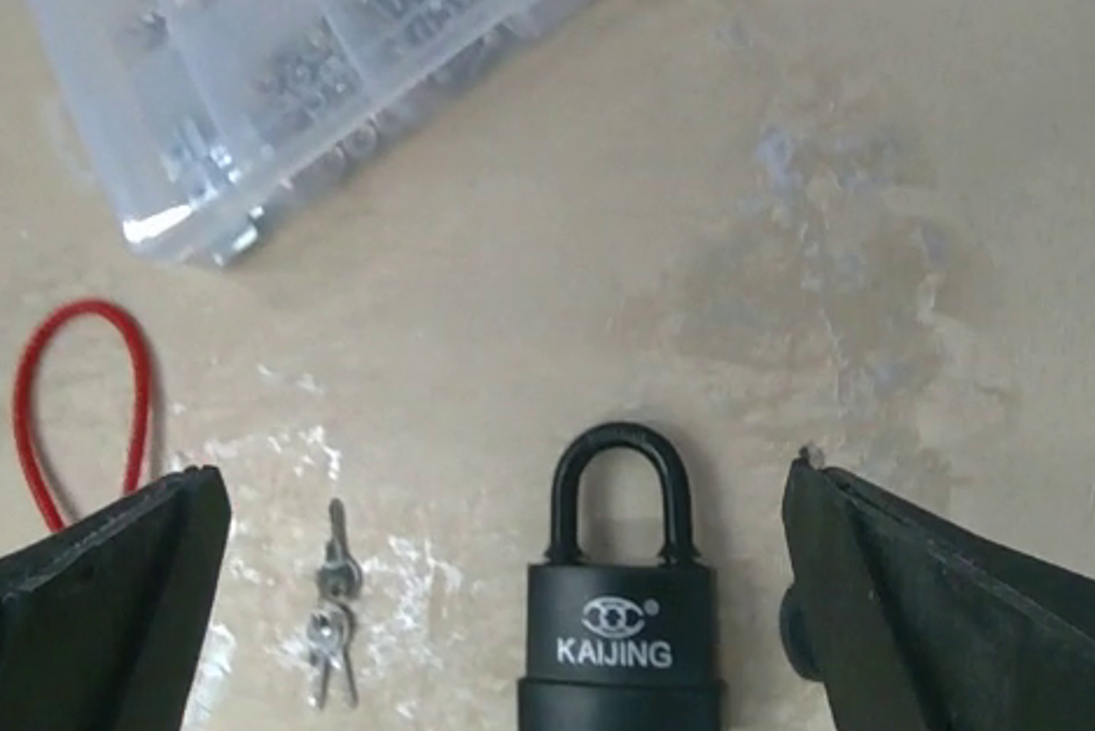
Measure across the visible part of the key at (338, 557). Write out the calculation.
Physical span: about 3.2 cm
Opposite edges: (338, 500), (338, 601)
Apparent span = 601 - 500 = 101 px
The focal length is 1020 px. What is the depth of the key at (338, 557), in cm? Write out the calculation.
Depth = focal length * physical span / apparent span = 1020 * 3.2 / 101 = 32.3 cm
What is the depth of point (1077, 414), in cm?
27.2
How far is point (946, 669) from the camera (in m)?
0.09
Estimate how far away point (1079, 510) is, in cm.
26.7
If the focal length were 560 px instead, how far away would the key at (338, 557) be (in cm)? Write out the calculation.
Depth = focal length * physical span / apparent span = 560 * 3.2 / 101 = 17.7 cm
